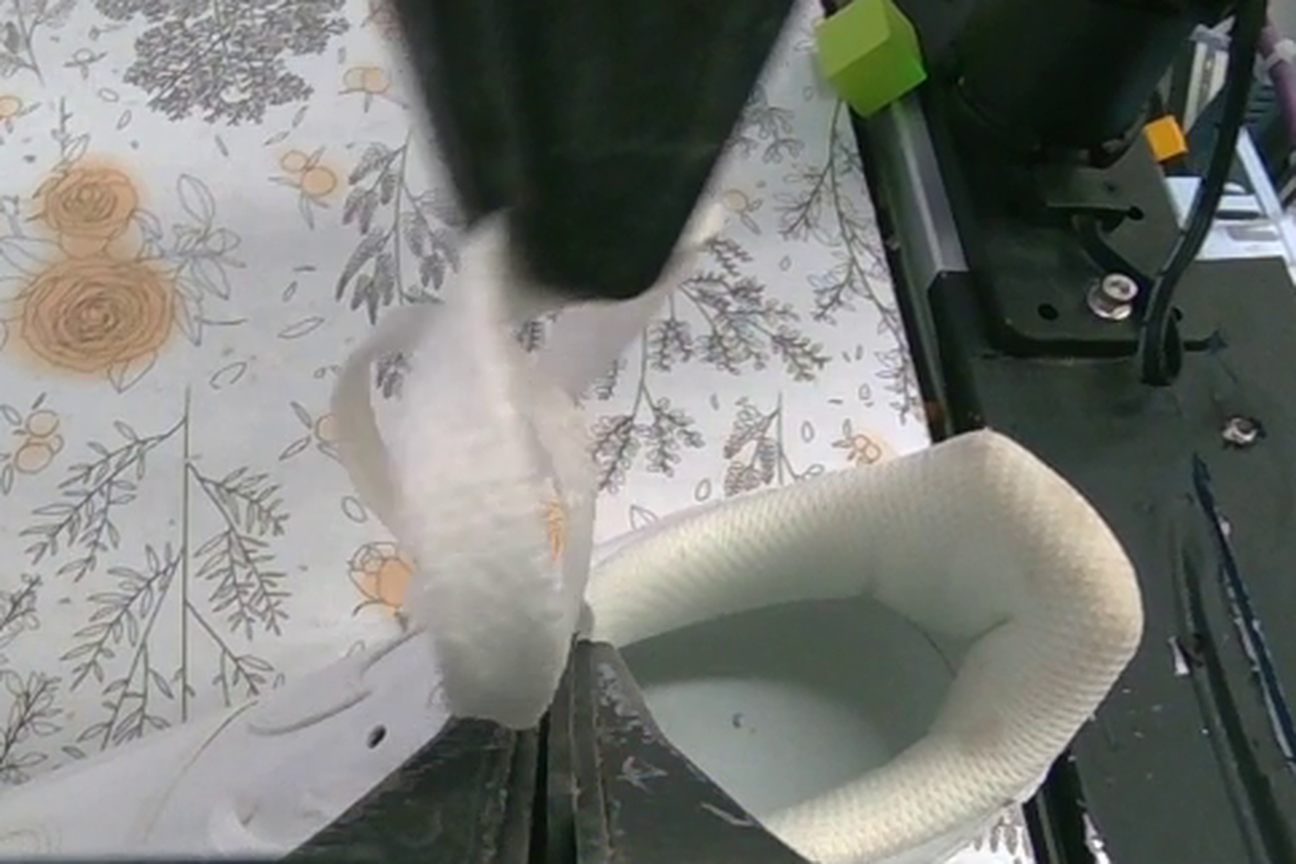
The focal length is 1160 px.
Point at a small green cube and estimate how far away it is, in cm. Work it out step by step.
Location: (870, 52)
Endpoints: (840, 8), (898, 95)
Apparent span = √((898 - 840)² + (95 - 8)²) = 105 px
Actual span ≈ 3.5 cm
Distance from the camera = focal length · actual span / apparent span = 1160 · 3.5 / 105 = 38.7 cm
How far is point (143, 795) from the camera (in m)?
0.249
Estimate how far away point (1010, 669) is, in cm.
18.6
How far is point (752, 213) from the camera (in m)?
0.365
